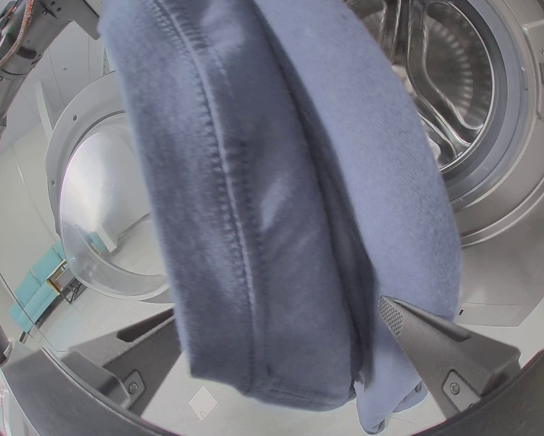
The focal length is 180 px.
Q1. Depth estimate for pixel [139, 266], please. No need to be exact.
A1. 12 inches

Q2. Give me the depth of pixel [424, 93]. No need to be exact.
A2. 11 inches

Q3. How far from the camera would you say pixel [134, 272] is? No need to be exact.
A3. 12 inches

